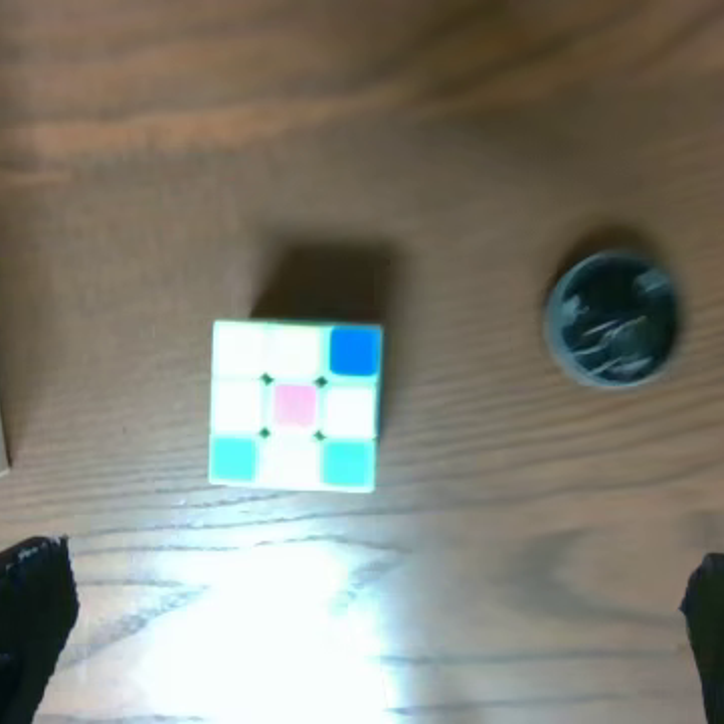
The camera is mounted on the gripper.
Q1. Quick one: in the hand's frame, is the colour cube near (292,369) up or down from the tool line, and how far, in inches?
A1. 0.9 inches down.

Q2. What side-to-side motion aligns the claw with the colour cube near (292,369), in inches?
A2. 1.1 inches left.

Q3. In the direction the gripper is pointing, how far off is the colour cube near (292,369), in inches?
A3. Approx. 4.9 inches.

